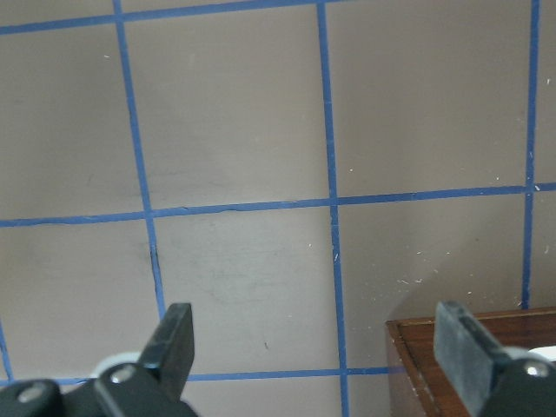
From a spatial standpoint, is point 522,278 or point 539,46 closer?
point 539,46

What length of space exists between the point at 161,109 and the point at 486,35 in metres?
0.390

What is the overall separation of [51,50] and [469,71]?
0.497 metres

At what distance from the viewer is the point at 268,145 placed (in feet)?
1.630

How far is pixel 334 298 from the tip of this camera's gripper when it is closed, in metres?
0.380

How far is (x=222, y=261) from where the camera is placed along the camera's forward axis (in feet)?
1.725

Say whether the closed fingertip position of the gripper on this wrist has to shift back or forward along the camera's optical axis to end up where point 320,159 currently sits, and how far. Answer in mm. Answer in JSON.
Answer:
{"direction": "forward", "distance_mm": 338}

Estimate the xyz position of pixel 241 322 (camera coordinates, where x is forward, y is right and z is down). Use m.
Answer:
(0.540, -0.057, 0.153)

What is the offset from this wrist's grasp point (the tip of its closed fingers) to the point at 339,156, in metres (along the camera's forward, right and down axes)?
(0.336, 0.055, -0.100)

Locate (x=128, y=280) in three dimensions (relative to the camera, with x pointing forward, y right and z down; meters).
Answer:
(0.537, -0.207, 0.096)

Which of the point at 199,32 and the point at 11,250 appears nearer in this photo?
the point at 199,32

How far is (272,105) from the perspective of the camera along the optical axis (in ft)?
1.602

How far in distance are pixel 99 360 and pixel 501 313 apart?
53.9cm

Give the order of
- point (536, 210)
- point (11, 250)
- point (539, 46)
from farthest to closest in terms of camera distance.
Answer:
1. point (11, 250)
2. point (536, 210)
3. point (539, 46)

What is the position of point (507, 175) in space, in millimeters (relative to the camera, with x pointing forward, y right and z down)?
(490, 269, -38)

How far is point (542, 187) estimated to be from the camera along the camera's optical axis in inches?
19.29

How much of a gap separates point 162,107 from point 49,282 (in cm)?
28.2

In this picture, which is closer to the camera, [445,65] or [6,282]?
[445,65]

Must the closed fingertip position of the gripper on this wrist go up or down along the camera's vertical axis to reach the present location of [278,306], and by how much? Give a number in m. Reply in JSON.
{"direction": "down", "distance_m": 0.091}

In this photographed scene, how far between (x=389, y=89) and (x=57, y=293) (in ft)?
1.652

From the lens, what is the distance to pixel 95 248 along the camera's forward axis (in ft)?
1.743

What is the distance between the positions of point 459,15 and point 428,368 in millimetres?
390

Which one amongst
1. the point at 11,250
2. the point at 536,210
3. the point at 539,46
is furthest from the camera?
the point at 11,250

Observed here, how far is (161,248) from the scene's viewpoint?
527 mm

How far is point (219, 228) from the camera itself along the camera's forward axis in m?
0.519

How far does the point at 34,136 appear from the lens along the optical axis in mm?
508

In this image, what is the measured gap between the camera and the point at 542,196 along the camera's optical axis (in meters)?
0.492
